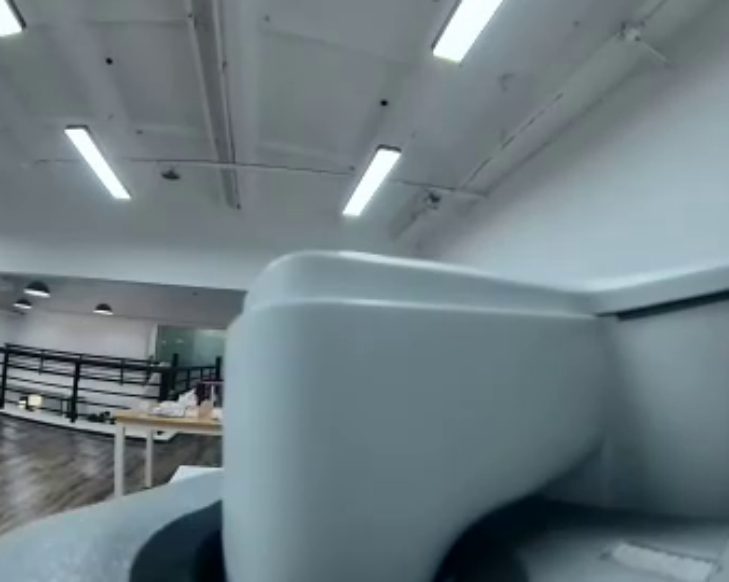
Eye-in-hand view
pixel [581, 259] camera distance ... 2.5 meters.
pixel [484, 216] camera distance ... 3.7 meters.
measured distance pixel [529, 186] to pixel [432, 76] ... 1.4 meters.
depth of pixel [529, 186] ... 3.1 meters.
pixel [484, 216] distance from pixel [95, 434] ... 5.7 meters.
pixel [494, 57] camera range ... 2.1 meters.
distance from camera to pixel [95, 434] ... 3.2 meters.
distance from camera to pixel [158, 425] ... 1.6 meters.
